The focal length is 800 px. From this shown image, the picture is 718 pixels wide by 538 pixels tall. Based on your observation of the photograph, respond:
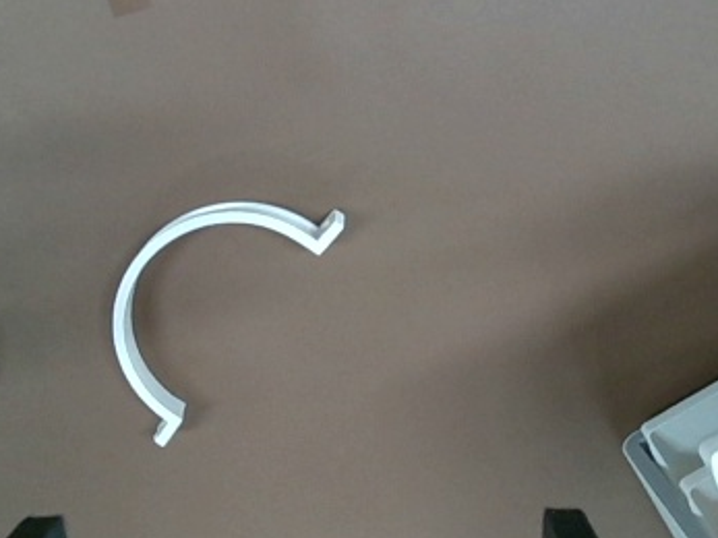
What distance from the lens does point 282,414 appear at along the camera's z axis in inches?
22.38

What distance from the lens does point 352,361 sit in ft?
1.836

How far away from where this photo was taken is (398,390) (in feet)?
1.869

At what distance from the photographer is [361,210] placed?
526mm

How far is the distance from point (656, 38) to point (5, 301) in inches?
17.95

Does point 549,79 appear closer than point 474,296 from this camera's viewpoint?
Yes

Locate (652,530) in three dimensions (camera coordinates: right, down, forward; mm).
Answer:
(227, 201, 627)

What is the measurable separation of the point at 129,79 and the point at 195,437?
0.249 meters

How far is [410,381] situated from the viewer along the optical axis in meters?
0.569

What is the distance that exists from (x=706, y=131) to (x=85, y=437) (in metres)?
0.471

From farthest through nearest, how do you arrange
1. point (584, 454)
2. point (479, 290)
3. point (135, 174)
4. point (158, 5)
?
1. point (584, 454)
2. point (479, 290)
3. point (135, 174)
4. point (158, 5)

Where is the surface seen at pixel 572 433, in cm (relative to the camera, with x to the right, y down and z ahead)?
(15.6, 12.0, 59.4)

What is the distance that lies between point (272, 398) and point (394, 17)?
269 millimetres

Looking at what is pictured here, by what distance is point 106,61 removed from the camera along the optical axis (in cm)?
48.2

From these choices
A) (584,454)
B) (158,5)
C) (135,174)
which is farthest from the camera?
(584,454)

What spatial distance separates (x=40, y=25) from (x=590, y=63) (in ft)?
1.123

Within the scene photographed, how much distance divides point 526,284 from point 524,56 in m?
0.154

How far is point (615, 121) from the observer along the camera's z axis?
0.521 m

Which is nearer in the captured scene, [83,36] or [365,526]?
[83,36]

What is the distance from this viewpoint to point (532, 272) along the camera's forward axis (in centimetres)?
55.0

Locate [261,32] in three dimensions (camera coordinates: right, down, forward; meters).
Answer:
(-0.060, -0.146, 0.485)

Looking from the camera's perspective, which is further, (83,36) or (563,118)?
(563,118)

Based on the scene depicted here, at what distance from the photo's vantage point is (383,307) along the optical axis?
1.801 feet
